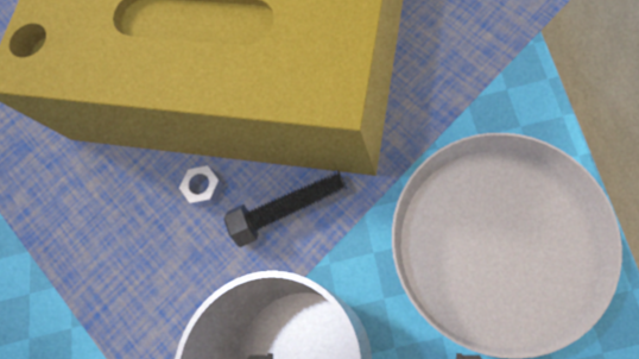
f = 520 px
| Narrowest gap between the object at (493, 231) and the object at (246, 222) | 3.1 cm |
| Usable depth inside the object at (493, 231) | 1.9 cm |
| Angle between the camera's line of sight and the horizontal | 70° |
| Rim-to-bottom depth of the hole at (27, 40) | 1.3 cm |
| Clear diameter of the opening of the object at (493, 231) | 10.3 cm |
